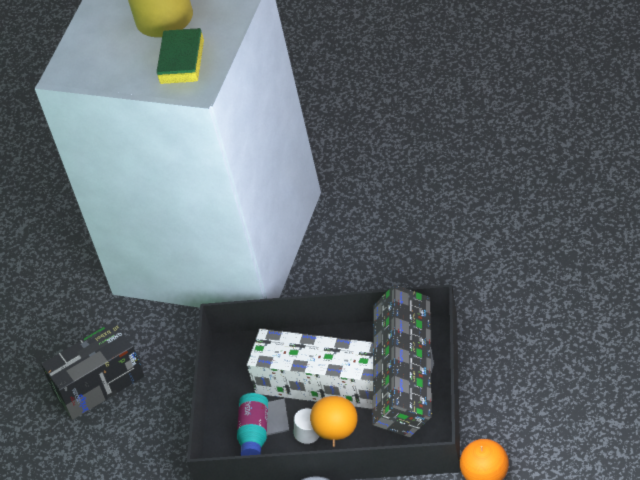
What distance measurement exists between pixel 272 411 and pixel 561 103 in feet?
2.542

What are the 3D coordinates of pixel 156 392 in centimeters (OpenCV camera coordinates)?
(-25.8, 24.1, 310.5)

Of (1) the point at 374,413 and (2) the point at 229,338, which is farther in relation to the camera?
(2) the point at 229,338

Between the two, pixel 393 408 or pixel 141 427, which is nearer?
pixel 393 408

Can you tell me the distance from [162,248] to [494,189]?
0.572 metres

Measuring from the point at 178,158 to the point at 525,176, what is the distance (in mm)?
662

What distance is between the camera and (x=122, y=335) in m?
3.086

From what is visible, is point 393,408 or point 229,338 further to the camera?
point 229,338

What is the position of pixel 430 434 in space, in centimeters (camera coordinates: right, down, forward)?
(16.7, 29.4, 296.7)

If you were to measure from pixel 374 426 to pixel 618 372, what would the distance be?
380mm

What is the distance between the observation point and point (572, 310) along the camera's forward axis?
308.0 centimetres

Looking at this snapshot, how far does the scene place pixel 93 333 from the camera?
3098 mm

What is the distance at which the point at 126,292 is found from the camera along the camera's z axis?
3.235 metres

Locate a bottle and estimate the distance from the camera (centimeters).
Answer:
(252, 423), 297.3 centimeters

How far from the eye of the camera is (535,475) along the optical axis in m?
2.893

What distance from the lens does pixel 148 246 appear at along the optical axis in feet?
10.214

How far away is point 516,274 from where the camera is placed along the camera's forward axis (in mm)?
3144

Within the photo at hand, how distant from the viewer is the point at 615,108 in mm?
3344
